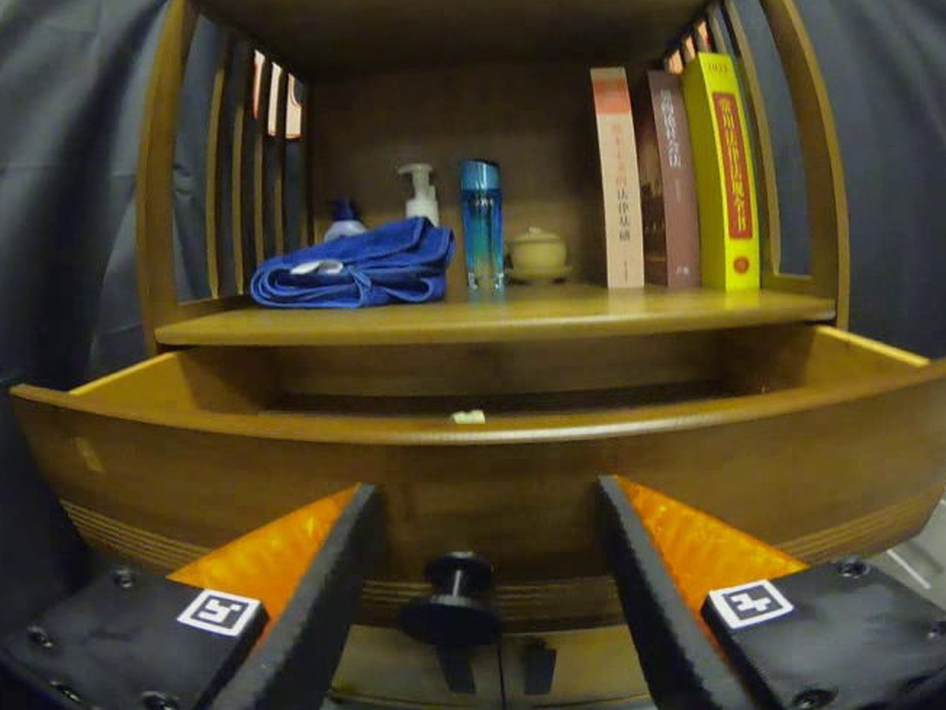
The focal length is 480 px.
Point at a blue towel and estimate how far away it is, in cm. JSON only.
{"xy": [380, 267], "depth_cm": 43.9}
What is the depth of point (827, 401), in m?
0.147
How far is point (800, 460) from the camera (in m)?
0.152
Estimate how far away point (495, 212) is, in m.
0.625
